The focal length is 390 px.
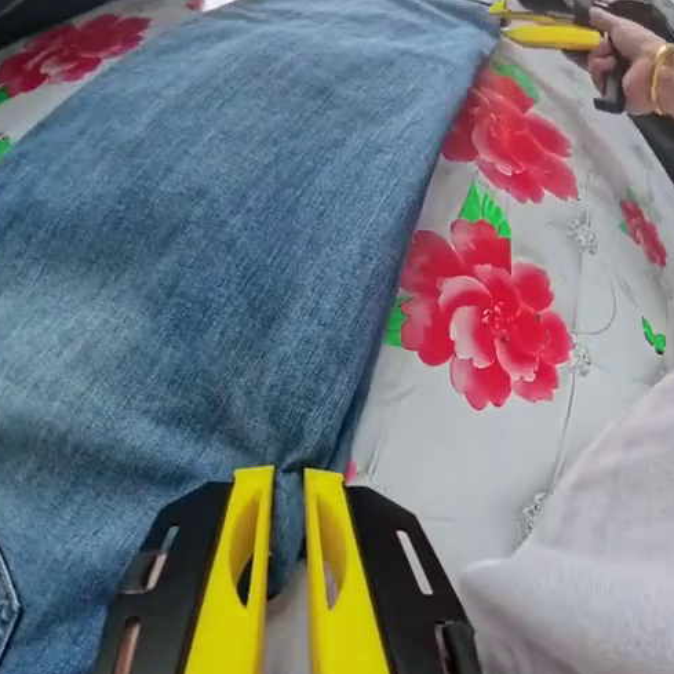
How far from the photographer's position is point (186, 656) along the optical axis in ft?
0.163

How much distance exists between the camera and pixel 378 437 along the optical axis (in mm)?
190

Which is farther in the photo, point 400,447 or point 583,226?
point 583,226

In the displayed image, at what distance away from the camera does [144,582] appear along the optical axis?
0.216ft

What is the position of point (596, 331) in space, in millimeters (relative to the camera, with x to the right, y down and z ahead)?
(190, -17, 260)

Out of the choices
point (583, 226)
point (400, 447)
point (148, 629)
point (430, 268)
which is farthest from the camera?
point (583, 226)

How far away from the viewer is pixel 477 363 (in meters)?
0.221

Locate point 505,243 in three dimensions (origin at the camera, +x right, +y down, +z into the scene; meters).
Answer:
(0.114, -0.070, 0.262)

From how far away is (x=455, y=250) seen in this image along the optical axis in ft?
0.808

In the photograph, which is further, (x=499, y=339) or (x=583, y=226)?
(x=583, y=226)

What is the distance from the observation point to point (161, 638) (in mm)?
52

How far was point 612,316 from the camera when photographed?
27.3 cm

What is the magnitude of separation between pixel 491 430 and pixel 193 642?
0.192 metres

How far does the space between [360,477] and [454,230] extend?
0.169 meters

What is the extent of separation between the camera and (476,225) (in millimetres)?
260

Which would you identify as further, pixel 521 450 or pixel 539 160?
pixel 539 160

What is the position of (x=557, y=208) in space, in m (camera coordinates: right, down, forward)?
(0.178, -0.116, 0.296)

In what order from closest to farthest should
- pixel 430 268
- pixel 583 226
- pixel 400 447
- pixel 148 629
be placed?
pixel 148 629, pixel 400 447, pixel 430 268, pixel 583 226

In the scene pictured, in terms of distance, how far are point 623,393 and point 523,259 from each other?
0.398 feet

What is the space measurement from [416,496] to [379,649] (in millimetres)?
132

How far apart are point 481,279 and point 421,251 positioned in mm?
43

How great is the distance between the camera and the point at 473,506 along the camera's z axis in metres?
0.187
